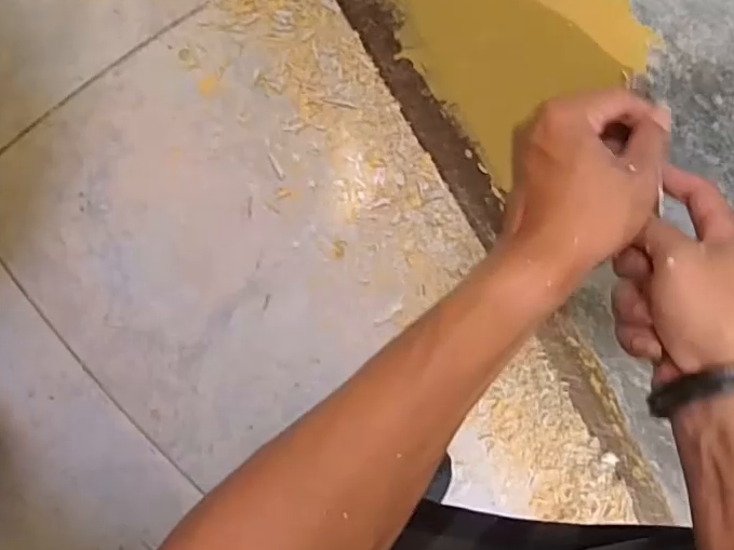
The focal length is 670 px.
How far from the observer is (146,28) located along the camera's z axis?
1.681 feet

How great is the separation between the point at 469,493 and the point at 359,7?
0.53m

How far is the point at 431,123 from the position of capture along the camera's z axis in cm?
60.6

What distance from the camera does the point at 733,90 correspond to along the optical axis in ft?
1.01

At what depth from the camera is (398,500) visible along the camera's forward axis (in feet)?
0.92

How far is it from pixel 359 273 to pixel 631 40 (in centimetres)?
35.3

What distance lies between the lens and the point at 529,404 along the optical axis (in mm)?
749

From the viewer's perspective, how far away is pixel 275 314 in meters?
0.60

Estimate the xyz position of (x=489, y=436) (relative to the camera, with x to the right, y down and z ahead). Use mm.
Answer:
(135, 183, 729)

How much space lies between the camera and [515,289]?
287 millimetres

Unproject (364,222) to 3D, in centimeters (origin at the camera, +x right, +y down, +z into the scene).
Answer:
(-0.2, -4.9, 62.7)

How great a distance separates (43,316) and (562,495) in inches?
25.05

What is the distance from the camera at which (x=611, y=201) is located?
29.9cm

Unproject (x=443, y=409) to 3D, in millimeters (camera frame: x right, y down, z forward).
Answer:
(32, 58, 281)

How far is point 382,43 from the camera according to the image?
0.57 metres
